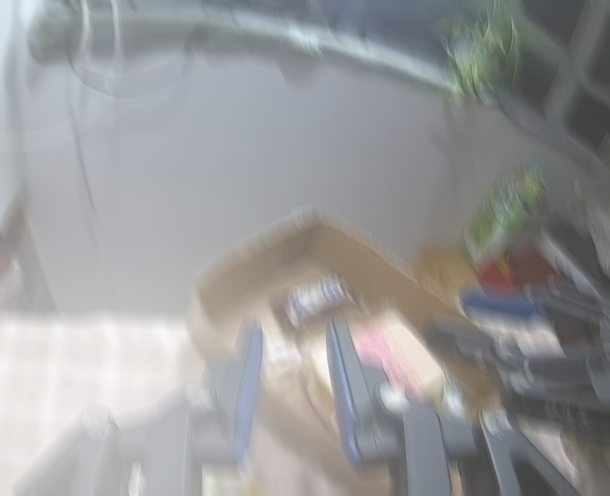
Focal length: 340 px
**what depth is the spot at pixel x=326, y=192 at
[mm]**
approx. 691 mm

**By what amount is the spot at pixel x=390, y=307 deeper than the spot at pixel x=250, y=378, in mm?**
approx. 205 mm

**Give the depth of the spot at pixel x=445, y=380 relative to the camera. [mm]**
approx. 252 mm

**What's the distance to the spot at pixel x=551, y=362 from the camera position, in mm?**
approx. 114 mm

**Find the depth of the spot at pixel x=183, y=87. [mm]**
approx. 474 mm

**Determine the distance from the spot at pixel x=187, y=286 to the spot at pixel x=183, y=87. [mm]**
approx. 470 mm

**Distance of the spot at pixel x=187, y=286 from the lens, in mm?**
approx. 777 mm

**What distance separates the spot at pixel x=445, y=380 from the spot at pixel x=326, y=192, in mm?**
approx. 498 mm

